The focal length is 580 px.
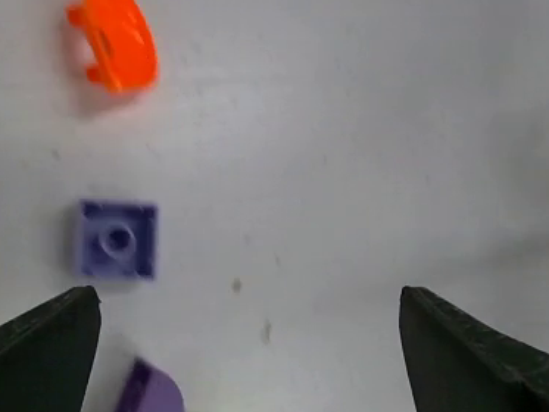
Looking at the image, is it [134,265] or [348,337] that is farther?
[348,337]

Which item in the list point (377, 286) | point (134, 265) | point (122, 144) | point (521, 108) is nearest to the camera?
point (134, 265)

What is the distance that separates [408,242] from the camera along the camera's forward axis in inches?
12.49

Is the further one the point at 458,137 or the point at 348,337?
the point at 458,137

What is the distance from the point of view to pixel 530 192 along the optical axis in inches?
14.31

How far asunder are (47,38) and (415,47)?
195mm

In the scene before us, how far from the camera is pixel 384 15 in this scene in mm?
320

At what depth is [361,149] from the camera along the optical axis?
1.007 feet

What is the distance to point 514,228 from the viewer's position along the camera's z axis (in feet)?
1.164

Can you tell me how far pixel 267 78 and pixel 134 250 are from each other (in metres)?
0.110

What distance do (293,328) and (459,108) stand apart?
0.540 ft

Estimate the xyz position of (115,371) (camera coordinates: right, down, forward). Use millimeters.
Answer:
(-68, 71, 242)

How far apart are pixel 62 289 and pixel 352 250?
144 millimetres

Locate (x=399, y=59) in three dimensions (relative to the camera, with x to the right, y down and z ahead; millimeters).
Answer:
(69, -80, 323)

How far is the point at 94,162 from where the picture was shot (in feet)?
0.803

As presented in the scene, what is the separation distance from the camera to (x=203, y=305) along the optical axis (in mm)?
262

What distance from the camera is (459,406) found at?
0.100 metres

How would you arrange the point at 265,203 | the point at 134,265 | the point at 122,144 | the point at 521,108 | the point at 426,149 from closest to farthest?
the point at 134,265
the point at 122,144
the point at 265,203
the point at 426,149
the point at 521,108

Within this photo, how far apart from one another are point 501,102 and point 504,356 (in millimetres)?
295

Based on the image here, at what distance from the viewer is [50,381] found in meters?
0.116

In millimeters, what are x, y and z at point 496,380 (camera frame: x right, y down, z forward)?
(33, 26, 84)

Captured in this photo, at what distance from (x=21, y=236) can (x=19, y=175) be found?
0.080 feet

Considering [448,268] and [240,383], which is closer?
[240,383]
